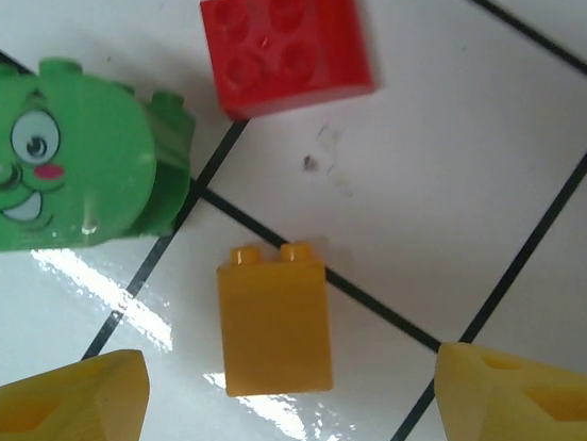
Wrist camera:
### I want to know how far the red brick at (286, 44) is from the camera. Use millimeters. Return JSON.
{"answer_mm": 116}

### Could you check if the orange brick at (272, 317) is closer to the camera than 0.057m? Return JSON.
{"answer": false}

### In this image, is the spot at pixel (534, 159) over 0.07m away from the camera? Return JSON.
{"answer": true}

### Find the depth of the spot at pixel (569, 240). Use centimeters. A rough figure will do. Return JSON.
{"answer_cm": 14}

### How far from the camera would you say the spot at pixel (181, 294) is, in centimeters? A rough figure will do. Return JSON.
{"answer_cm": 14}

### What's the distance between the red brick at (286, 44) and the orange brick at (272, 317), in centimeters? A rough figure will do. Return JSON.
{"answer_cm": 8}

